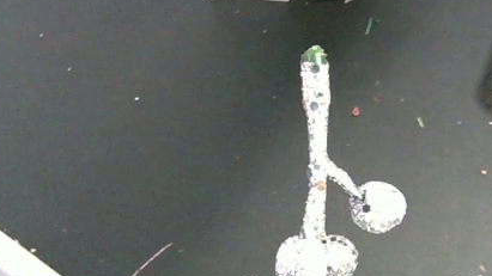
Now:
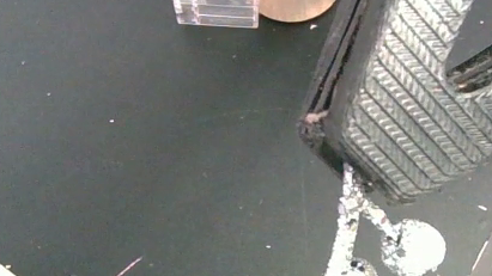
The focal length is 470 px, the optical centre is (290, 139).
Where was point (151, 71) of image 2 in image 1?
[176, 46]
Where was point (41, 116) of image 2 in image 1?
[61, 93]
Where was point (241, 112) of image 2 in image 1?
[272, 92]
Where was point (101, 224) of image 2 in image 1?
[128, 207]
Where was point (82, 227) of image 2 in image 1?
[108, 211]
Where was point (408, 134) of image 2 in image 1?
moved
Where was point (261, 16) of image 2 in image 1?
out of view
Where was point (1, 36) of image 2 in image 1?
[17, 6]
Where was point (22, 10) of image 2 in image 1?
out of view
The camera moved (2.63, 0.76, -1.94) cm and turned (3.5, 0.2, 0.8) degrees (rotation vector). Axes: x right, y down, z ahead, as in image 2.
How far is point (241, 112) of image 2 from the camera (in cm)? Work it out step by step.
Match in image 1: (272, 92)
Lens distortion: small
With the camera's turn undone = (272, 92) rotated by (-3.5, -0.2, -0.8) degrees = (270, 121)
Parallax in x = 270 - 241 = 29 px
Pixels from centre = 270 - 290 = -20 px
Depth = (focal length * move right - pixels from centre * move ahead) / parallax = (470 * 2.63 - (-20) * (-1.94)) / 29 = (1236.1 - 38.8) / 29 = 1197.3 / 29 = 41.3 cm
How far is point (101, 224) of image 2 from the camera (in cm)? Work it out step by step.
Match in image 1: (128, 207)
Lens distortion: small
With the camera's turn undone = (128, 207) rotated by (-3.5, -0.2, -0.8) degrees = (126, 239)
Parallax in x = 126 - 101 = 25 px
Pixels from centre = 126 - 290 = -164 px
Depth = (focal length * move right - pixels from centre * move ahead) / parallax = (470 * 2.63 - (-164) * (-1.94)) / 25 = (1236.1 - 318.16) / 25 = 917.94 / 25 = 36.7 cm
